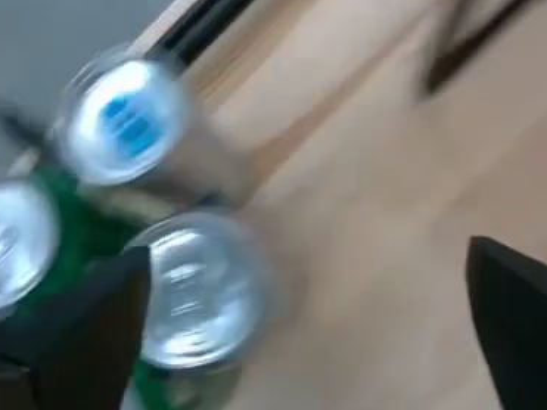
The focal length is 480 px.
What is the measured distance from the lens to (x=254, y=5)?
1.066 feet

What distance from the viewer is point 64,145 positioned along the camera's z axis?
0.597ft

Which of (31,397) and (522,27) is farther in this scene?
(522,27)

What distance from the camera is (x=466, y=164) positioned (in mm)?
290

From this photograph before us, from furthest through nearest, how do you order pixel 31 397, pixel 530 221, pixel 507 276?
pixel 530 221
pixel 507 276
pixel 31 397

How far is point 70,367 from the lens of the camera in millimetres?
70

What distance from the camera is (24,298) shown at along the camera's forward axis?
7.63 inches

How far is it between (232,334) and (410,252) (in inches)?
5.84

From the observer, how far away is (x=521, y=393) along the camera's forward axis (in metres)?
0.088

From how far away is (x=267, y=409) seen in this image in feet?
0.931

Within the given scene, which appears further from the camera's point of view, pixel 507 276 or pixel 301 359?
pixel 301 359

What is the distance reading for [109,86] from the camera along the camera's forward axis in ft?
0.602

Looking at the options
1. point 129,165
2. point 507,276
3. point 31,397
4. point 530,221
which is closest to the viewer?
point 31,397

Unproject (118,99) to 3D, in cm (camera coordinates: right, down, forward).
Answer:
(-6.1, -4.1, 18.2)

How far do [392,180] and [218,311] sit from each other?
0.159 meters

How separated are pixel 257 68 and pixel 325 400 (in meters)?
0.211

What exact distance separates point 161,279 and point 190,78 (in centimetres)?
18.5

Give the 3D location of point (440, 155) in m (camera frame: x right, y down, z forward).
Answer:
(0.100, -0.030, 0.293)

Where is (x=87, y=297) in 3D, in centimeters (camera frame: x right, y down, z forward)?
(-3.2, 1.6, 8.1)

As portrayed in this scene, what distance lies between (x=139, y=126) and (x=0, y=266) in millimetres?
81

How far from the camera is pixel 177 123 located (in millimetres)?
180

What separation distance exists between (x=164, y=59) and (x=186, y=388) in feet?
0.713

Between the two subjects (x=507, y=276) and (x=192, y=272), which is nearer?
(x=507, y=276)
